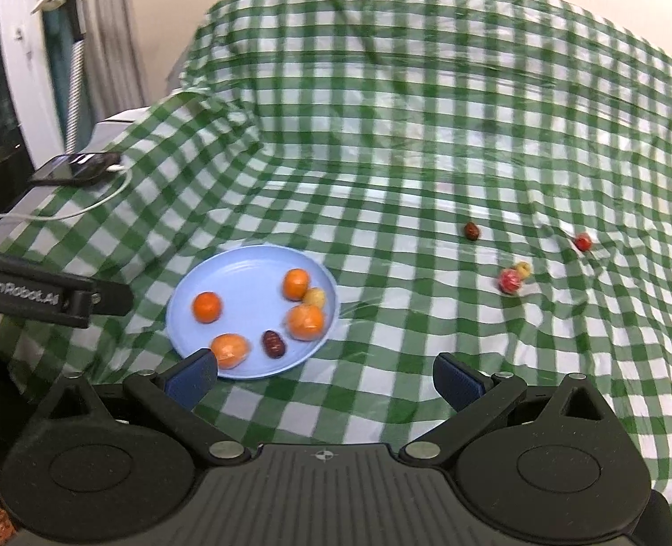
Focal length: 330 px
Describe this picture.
A robot gripper faces a table covered with a green and white checked cloth, with a blue plate of orange and brown fruit-like items on it and a few small red and brown items to the right.
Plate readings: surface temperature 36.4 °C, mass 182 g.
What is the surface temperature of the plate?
The plate's surface temperature is 36.4 °C.
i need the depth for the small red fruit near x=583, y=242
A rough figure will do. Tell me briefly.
The small red fruit near x=583, y=242 is at a depth of 46cm.
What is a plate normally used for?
Holding or serving food
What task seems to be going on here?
Sorting fruit onto a plate
